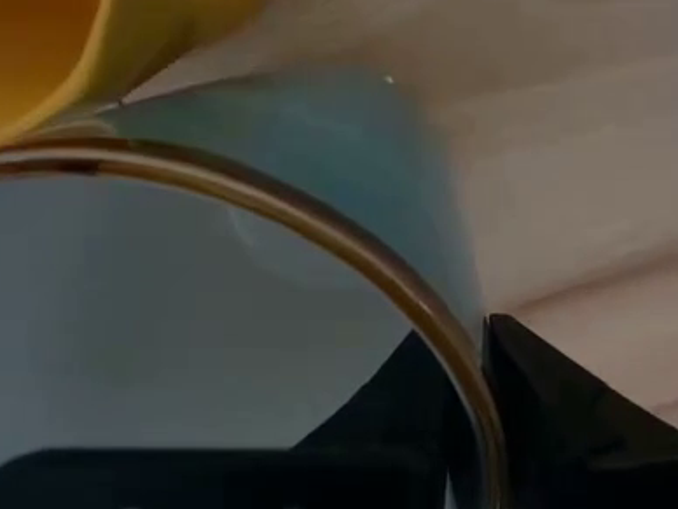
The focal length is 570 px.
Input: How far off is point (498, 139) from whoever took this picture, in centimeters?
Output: Roughly 17.5 centimeters.
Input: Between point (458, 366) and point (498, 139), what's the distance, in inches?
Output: Best guess: 4.6 inches.
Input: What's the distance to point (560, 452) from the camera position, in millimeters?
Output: It's about 62 millimeters away.
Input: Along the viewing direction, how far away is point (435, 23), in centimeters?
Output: Roughly 16.3 centimeters.
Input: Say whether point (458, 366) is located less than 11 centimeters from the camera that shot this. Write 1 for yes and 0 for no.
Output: 1
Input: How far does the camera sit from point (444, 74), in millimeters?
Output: Close to 170 millimeters.
